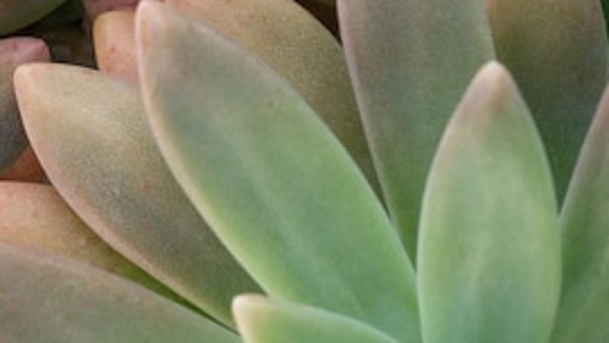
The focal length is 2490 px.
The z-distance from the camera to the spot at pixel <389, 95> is 24.5 centimeters.
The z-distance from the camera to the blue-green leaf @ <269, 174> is 23.5 centimeters.
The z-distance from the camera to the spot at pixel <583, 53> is 25.2 centimeters.
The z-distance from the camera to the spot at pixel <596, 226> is 23.9 centimeters.
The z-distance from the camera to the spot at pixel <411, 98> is 24.5 centimeters.
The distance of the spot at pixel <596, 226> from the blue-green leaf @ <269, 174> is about 3.1 centimeters.
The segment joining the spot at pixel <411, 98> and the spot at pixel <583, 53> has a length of 1.9 centimeters.
